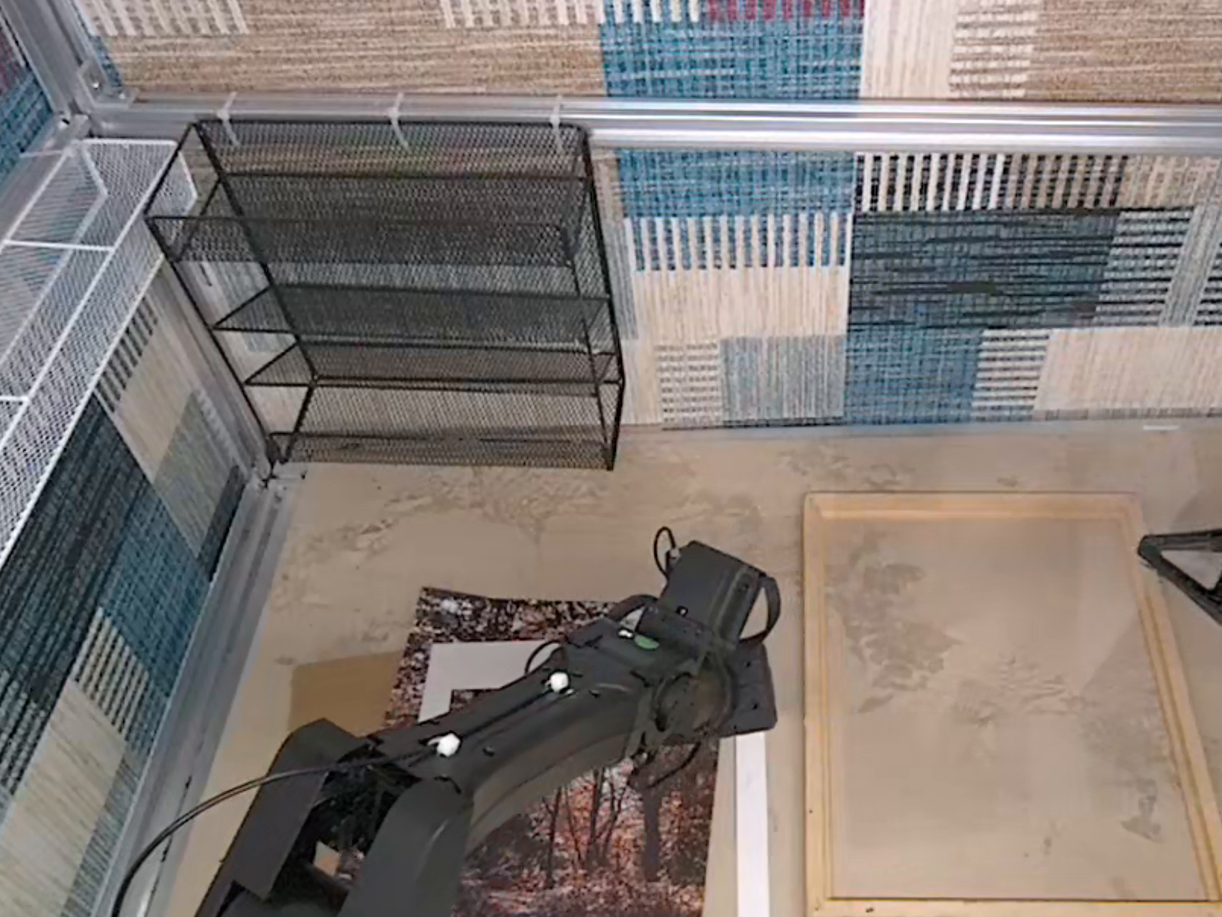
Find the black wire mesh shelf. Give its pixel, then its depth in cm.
(389, 293), 112.7 cm
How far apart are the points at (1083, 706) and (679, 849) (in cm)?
37.6
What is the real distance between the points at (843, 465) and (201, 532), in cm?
65.7
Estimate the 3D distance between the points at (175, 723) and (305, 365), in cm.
36.8
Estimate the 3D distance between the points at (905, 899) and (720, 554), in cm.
32.7
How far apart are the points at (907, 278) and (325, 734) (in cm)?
78.2
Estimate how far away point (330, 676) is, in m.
1.044
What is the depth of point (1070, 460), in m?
1.218
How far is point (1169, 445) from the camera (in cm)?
123.7
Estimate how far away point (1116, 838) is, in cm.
94.5
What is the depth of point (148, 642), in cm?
106.3
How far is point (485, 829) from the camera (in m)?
0.558
